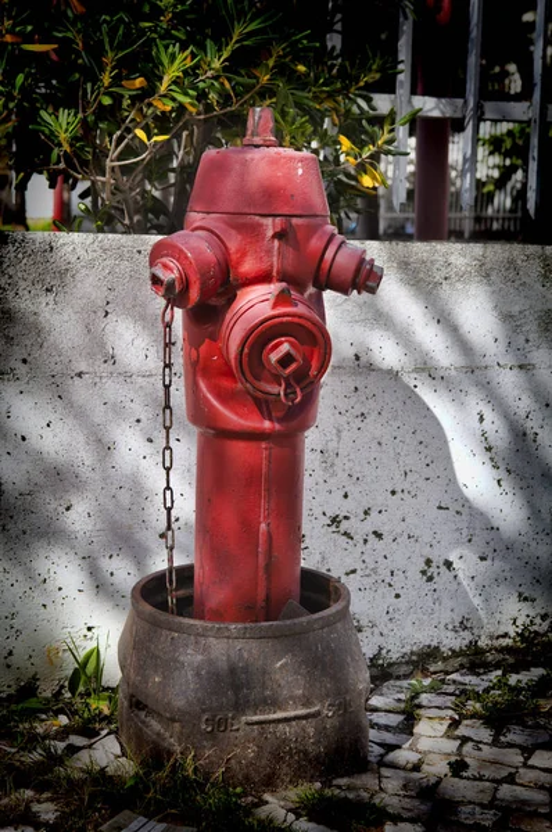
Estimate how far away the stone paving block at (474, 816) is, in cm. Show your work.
Edges: (447, 817), (500, 817)
Physical span: about 15.7 cm
Span in pixels = 500 - 447 = 53 px
Focal length: about 950 px
Depth = focal length * physical span / span in pixels = 950 * 15.7 / 53 = 281.4 cm
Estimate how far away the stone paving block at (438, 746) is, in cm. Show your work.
Edges: (411, 743), (459, 746)
Physical span: about 16.2 cm
Span in pixels = sqrt((459 - 411)^2 + (746 - 743)^2) = 48 px
Depth = focal length * physical span / span in pixels = 950 * 16.2 / 48 = 320.6 cm
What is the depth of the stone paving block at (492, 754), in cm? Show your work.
Edges: (461, 750), (523, 759)
Physical span: about 20.9 cm
Span in pixels = sqrt((523 - 461)^2 + (759 - 750)^2) = 63 px
Depth = focal length * physical span / span in pixels = 950 * 20.9 / 63 = 315.2 cm
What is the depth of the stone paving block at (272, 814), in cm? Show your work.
Edges: (256, 808), (294, 822)
Physical span: about 11.4 cm
Span in pixels = sqrt((294 - 256)^2 + (822 - 808)^2) = 40 px
Depth = focal length * physical span / span in pixels = 950 * 11.4 / 40 = 270.8 cm
